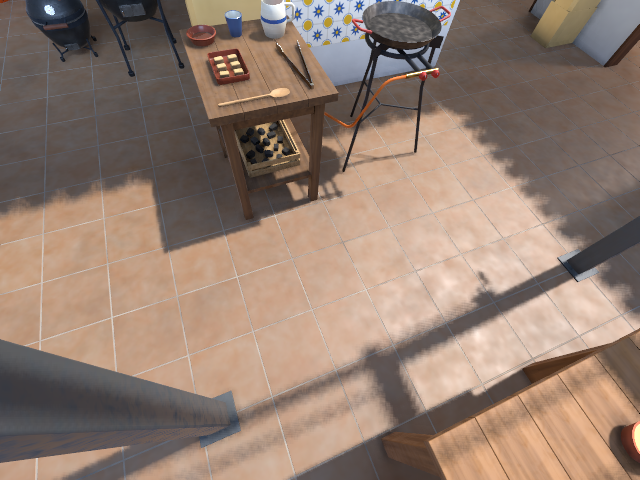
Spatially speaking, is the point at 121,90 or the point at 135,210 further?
the point at 121,90

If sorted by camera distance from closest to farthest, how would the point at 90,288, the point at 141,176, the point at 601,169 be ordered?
the point at 90,288 < the point at 141,176 < the point at 601,169

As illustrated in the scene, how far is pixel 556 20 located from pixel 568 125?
122.8 centimetres

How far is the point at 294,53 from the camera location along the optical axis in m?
1.47

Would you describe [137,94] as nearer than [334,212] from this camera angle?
No

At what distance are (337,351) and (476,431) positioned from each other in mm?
855

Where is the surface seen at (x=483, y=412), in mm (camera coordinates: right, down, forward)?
(408, 431, 787)

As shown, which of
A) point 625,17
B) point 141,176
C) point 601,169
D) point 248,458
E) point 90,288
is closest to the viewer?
point 248,458

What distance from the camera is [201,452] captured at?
132.5 cm

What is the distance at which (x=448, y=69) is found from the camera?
2.85m

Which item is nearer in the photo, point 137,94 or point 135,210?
point 135,210

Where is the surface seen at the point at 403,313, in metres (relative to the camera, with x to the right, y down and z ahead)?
(0.445, 0.391, 1.678)

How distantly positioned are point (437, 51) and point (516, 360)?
2509 mm

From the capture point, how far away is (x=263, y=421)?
1.39 meters

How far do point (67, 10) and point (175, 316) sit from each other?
248.8 cm

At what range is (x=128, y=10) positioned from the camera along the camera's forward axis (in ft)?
7.10

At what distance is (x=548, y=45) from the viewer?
10.184 feet

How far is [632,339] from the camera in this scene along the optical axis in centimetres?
90.1

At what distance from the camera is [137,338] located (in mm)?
1539

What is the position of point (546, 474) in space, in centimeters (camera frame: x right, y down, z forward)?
(52.3, 54.1, 72.8)

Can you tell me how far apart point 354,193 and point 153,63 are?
2085mm

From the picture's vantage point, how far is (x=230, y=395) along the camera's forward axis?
142.9 cm

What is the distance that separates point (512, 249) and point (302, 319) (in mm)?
1342
